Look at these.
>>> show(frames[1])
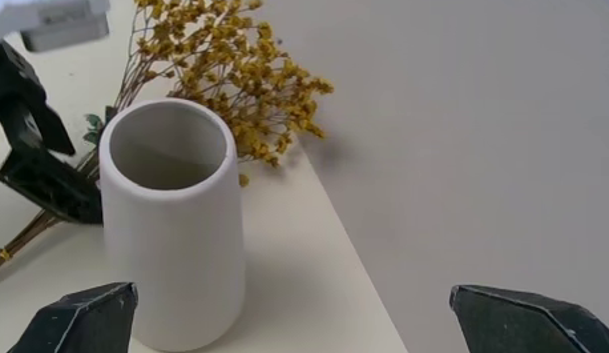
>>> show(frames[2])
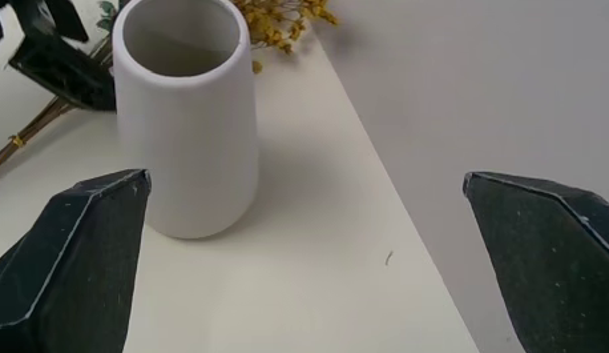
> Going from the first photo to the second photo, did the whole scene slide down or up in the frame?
Up
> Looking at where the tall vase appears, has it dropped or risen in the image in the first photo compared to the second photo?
Dropped
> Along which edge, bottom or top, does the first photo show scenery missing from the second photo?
Top
